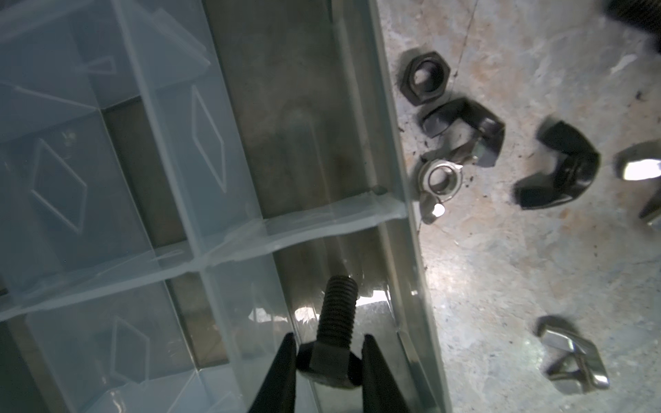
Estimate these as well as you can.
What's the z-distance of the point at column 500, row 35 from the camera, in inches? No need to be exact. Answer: 4 inches
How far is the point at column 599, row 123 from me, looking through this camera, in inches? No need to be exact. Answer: 4 inches
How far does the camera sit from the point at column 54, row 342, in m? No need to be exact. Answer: 0.08 metres
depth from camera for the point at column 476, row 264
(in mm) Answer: 124 millimetres
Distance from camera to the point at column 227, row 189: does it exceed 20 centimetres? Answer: Nope
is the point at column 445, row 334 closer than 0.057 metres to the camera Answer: Nope
